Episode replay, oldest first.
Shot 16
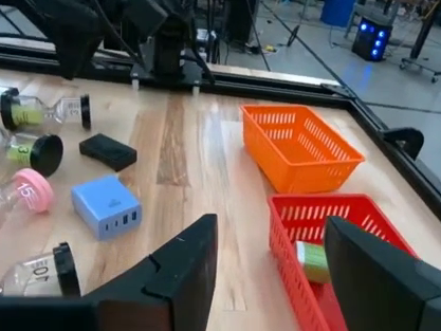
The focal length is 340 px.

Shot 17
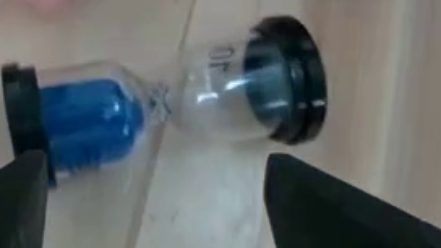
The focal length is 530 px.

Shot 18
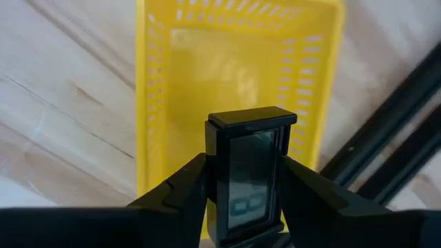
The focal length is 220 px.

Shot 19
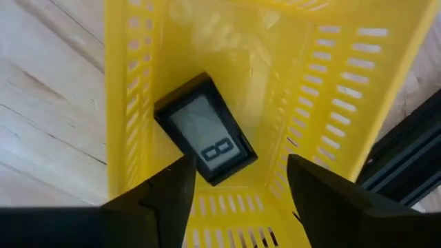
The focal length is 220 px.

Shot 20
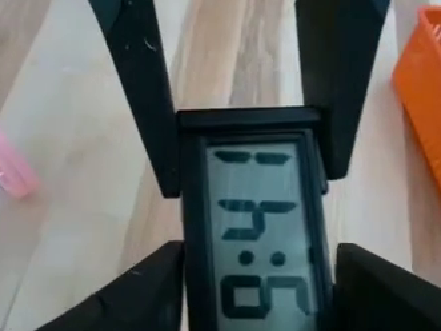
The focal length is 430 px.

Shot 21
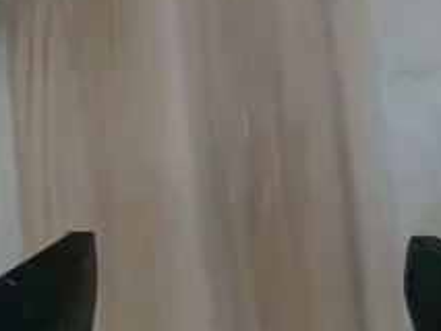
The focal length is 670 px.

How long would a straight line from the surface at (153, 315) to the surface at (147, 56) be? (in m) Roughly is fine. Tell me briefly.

Straight line: 0.06 m.

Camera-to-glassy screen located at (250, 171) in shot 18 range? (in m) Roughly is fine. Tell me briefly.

Approximately 0.10 m.

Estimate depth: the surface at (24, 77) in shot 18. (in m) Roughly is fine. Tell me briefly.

Roughly 0.15 m.

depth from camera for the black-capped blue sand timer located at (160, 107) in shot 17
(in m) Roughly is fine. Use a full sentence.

The black-capped blue sand timer located at (160, 107) in shot 17 sits about 0.18 m away.

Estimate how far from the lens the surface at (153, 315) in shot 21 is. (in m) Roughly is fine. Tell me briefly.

About 0.16 m.

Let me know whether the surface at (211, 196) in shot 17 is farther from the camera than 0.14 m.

yes

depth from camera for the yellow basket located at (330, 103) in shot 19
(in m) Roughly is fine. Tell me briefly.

That's 0.12 m.

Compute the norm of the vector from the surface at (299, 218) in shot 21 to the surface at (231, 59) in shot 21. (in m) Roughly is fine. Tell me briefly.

approx 0.04 m

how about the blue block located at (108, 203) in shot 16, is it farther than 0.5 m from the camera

no

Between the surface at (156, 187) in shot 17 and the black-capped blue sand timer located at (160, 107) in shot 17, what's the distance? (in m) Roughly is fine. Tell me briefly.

Estimated: 0.03 m.

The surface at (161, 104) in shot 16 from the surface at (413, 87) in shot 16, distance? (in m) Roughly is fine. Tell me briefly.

Around 4.27 m.

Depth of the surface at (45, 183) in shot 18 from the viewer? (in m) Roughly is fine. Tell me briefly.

0.17 m.

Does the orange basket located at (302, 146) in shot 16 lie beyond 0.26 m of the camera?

yes

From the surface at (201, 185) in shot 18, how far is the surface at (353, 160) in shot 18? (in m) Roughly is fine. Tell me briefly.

~0.19 m

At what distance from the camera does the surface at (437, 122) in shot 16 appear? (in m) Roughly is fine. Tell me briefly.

Maybe 3.28 m.

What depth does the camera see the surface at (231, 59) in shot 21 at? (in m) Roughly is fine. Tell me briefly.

Its depth is about 0.16 m.

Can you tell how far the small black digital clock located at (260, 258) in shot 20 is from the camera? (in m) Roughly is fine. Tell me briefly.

It's roughly 0.09 m from the lens.

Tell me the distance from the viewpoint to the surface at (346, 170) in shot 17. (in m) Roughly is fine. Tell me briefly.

It's roughly 0.22 m from the lens.

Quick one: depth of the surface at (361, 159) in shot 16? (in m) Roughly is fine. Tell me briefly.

The depth is 0.41 m.

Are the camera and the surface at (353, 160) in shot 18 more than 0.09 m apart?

yes

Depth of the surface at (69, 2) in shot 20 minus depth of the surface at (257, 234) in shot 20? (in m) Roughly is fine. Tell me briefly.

My estimate is 0.21 m.

